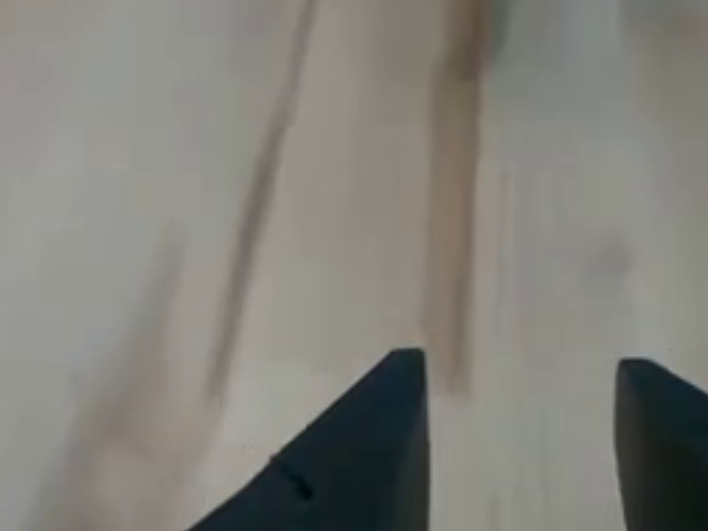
Prompt: How do the spot at pixel (226, 344) and the spot at pixel (470, 257) compare, which is closer to the camera?
Response: the spot at pixel (226, 344)

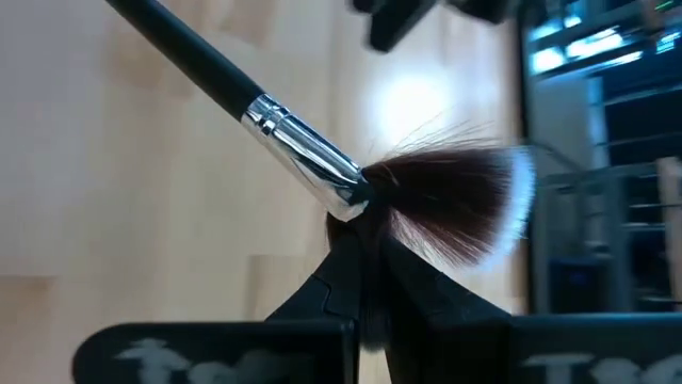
Prompt: How do the spot at pixel (496, 200) and the spot at pixel (315, 79) compare, which is closer to the camera?
Response: the spot at pixel (496, 200)

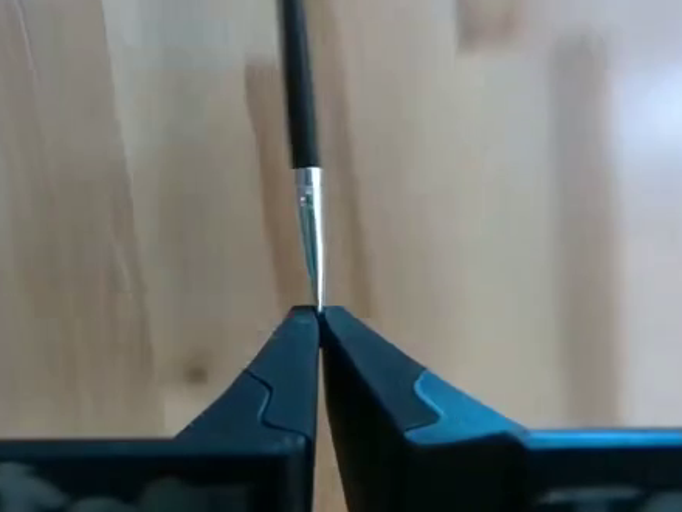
Prompt: How do the spot at pixel (592, 354) and the spot at pixel (84, 228) compare, which is closer to the camera?
Response: the spot at pixel (84, 228)

